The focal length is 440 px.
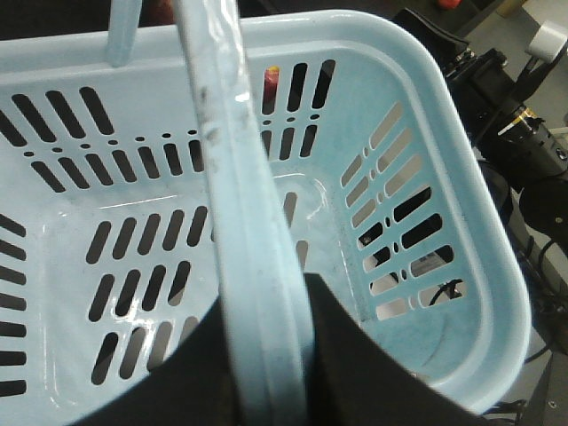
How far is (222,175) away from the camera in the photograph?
0.09 meters

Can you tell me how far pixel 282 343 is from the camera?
76 millimetres

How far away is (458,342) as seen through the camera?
209mm

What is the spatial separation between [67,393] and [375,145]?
261mm

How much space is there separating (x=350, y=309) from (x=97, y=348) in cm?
18.4

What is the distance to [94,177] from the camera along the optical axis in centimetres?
32.2

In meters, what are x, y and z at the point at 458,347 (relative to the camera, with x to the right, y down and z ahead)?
(0.089, 0.070, 0.205)

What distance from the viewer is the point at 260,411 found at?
7.5cm

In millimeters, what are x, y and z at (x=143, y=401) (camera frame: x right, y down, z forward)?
(-18, 30, 64)

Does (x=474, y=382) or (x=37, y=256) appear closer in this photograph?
(x=474, y=382)

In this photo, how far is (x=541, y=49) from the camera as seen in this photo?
0.35 meters

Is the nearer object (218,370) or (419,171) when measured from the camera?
(218,370)

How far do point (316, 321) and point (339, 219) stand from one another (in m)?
0.27

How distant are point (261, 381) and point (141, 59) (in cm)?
19.4

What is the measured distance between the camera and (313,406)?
0.06 m

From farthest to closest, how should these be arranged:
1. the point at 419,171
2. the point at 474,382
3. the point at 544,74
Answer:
the point at 544,74, the point at 419,171, the point at 474,382

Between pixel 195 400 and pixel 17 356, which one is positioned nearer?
pixel 195 400

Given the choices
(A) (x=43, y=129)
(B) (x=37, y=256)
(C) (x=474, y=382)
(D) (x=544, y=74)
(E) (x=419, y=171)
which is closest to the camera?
(C) (x=474, y=382)

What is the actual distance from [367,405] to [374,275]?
0.26 meters

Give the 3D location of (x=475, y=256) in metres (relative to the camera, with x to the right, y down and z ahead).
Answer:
(0.098, 0.028, 0.207)

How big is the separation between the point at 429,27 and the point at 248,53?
240 mm

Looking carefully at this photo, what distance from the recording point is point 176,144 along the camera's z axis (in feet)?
0.98

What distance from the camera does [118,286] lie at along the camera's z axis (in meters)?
0.33
